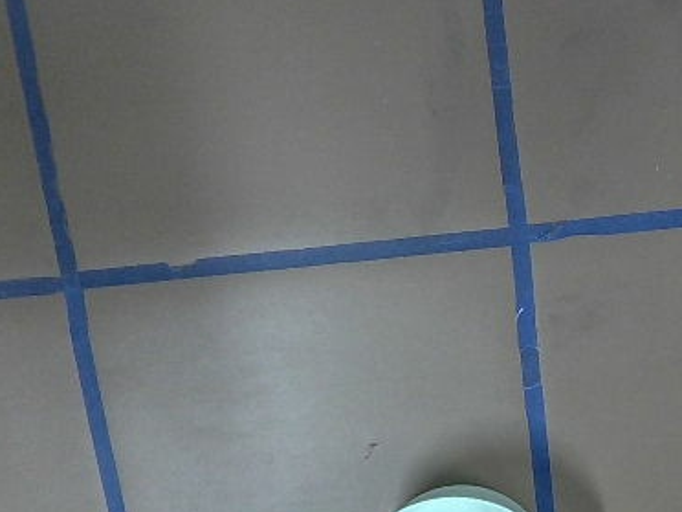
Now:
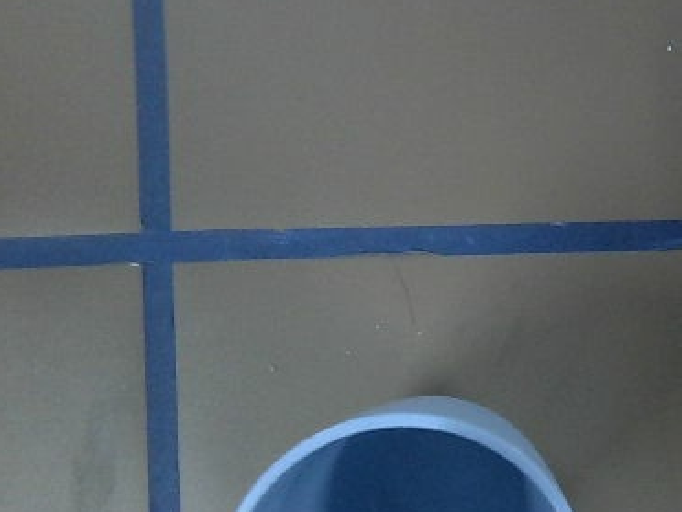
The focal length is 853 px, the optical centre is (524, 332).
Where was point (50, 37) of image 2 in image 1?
out of view
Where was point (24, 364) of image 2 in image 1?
out of view
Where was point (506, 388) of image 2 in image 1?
out of view
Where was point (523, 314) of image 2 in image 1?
out of view
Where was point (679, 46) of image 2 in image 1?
out of view
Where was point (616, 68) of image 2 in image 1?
out of view
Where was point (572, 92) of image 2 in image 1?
out of view
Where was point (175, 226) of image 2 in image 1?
out of view
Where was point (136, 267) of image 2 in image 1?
out of view
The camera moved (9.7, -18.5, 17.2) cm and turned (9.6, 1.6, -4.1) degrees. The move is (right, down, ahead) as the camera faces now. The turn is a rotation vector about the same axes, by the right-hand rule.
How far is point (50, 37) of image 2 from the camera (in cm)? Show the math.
Match in image 1: out of view, so can't triangulate
Depth ≈ 26.8 cm
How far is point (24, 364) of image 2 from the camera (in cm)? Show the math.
Match in image 1: out of view, so can't triangulate
Depth ≈ 27.3 cm
